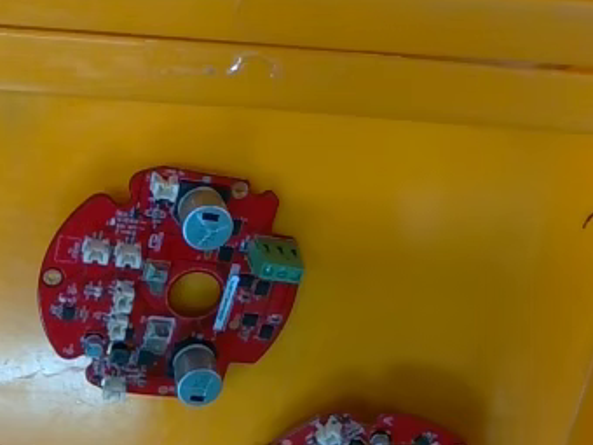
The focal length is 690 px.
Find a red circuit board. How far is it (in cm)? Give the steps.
Position in the image: (75, 304)
Edge pixels: (38, 306), (249, 264)
Size in pixels = √((249 − 38)² + (306 − 264)²) = 215 px
Physical size ≈ 7.4 cm
Depth = focal length × physical size / size in pixels = 690 × 7.4 / 215 = 23.7 cm
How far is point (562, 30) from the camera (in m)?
0.16
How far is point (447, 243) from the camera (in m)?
0.24
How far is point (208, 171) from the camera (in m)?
0.23
